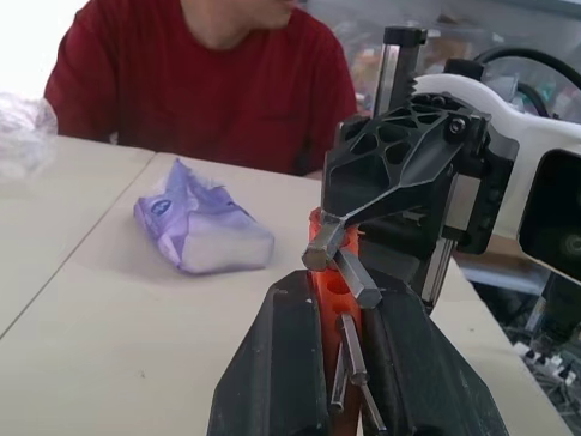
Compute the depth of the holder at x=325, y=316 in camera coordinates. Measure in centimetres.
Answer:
Close to 7.7 cm.
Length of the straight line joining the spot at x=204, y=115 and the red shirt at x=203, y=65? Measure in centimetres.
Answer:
They're about 8.1 cm apart.
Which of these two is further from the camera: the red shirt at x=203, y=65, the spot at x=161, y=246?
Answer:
It would be the red shirt at x=203, y=65.
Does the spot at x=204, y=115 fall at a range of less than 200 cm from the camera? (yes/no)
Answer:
yes
